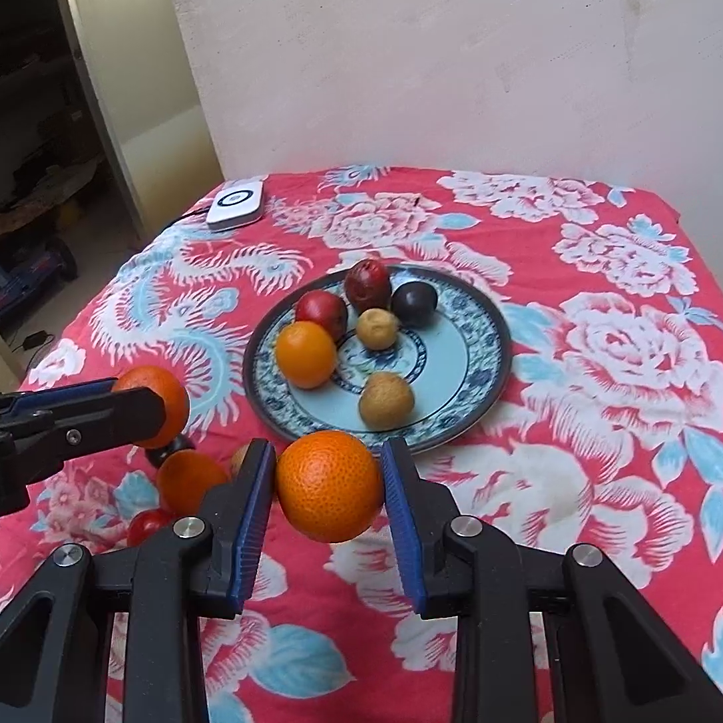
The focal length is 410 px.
To bring the red floral cloth seen at (x=634, y=433) to the orange seen at (x=331, y=493), should the robot move it toward the left or the right side of the image? left
Horizontal direction for moving the blue-patterned ceramic plate seen at (x=457, y=361) to the orange seen at (x=331, y=493)? (left/right) left
Down or up in the picture: which way must the orange seen at (x=331, y=493) go to end up at the blue-patterned ceramic plate seen at (x=457, y=361)? up
Which horizontal direction does the tan fruit seen at (x=387, y=403) take toward the red floral cloth seen at (x=634, y=433) in this image, right or left? right
Is the tan fruit seen at (x=387, y=403) under 4 centimetres wide? True or false? true
Can you tell whether the orange seen at (x=331, y=493) is farther from the camera or closer to it than the tan fruit seen at (x=387, y=403)? closer
